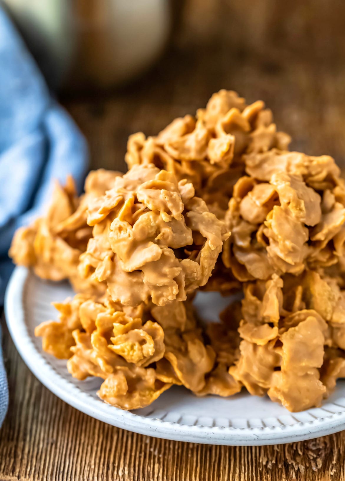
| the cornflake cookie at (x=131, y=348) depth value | 29.8 cm |
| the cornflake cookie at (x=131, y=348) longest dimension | 7.2 cm |
